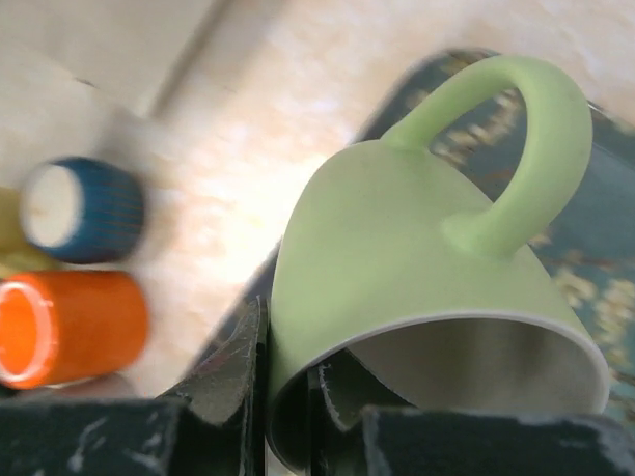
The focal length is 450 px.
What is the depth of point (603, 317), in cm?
23.3
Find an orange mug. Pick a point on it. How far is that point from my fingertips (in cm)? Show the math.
Where the fingertips would meet: pixel (290, 313), depth ≈ 14.9 cm
Orange mug: pixel (64, 318), depth ≈ 30.7 cm
Forward = object depth - fingertip depth = 30.7 - 14.9 = 15.8 cm
Right of the fingertips ≈ -15.9 cm
Down from the fingertips ≈ 2.6 cm
Distance = √(forward² + right² + down²) = √(15.8² + (-15.9)² + 2.6²) = 22.6 cm
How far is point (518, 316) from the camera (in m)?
0.086
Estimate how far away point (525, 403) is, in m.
0.127
